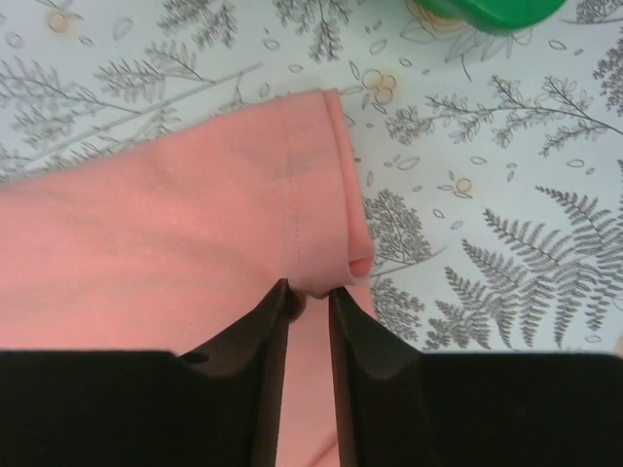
Distance the end effector must still advance to draw level with the pink cloth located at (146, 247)? (in cm)
Answer: 3.8 centimetres.
Camera view: the pink cloth left or right of the gripper?
Answer: Left.
